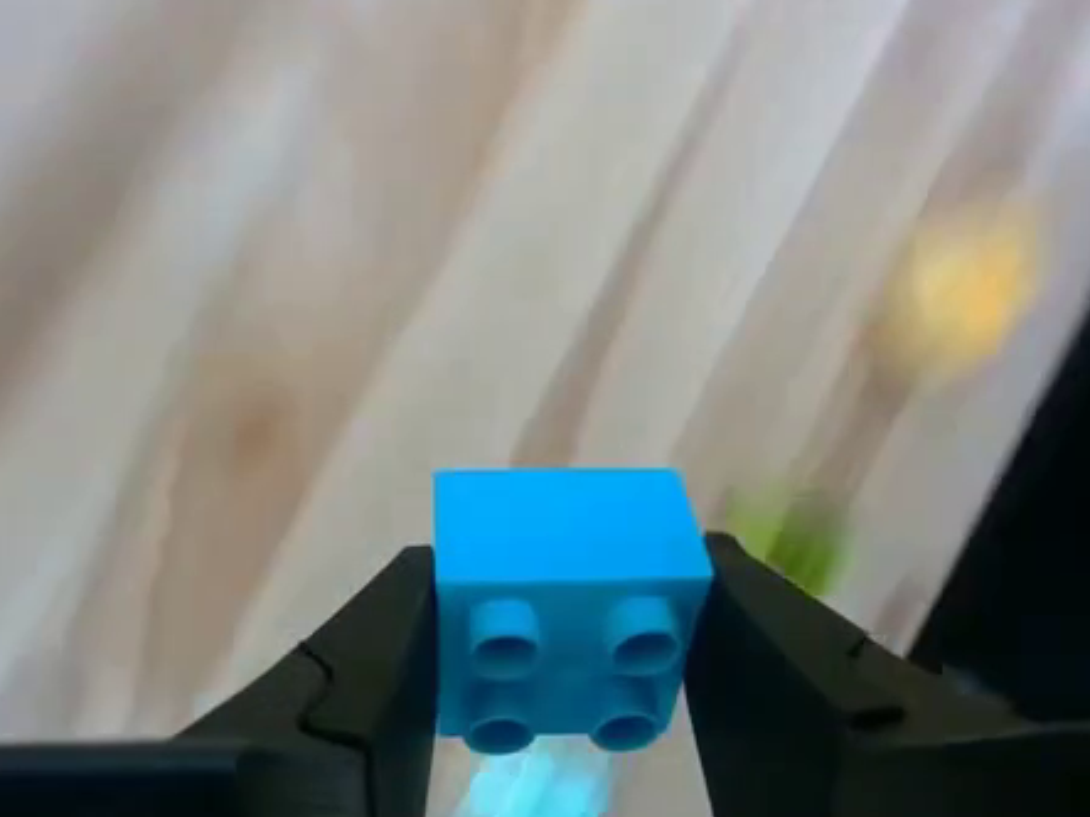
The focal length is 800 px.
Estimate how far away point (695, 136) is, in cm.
21.6
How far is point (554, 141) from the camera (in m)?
0.201
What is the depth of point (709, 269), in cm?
22.6
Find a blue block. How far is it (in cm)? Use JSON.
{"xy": [572, 599], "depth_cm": 8.7}
